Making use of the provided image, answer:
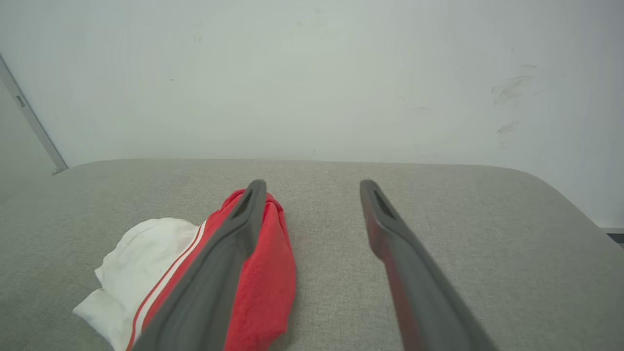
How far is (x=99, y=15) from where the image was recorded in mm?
577

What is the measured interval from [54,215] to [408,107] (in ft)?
2.430

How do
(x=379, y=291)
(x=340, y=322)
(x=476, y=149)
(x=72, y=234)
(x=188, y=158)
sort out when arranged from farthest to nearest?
(x=188, y=158), (x=476, y=149), (x=72, y=234), (x=379, y=291), (x=340, y=322)

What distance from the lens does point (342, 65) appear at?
21.62 inches

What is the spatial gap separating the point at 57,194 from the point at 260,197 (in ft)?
1.976

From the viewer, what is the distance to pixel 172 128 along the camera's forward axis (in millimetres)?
708

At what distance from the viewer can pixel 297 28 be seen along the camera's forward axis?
527mm

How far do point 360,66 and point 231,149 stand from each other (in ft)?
1.391

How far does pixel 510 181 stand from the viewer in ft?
1.343

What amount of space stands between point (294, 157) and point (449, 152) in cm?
41.6

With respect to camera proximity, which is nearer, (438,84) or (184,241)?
(184,241)

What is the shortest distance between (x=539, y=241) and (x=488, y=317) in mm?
150

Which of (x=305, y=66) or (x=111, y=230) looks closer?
(x=111, y=230)

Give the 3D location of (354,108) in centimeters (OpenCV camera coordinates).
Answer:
(11.1, -16.0, 59.4)

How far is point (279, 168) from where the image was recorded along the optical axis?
480mm

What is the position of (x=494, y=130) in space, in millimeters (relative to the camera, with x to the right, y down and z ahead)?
(450, -101, 568)

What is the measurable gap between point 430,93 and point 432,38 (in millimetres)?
116

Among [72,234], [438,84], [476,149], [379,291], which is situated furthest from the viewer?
[476,149]

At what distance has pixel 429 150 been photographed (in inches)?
24.35

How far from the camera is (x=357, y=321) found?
0.222 metres

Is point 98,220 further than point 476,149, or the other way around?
point 476,149

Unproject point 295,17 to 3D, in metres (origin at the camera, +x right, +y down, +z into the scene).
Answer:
(-0.032, -0.340, 0.516)

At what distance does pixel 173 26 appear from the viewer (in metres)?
0.564
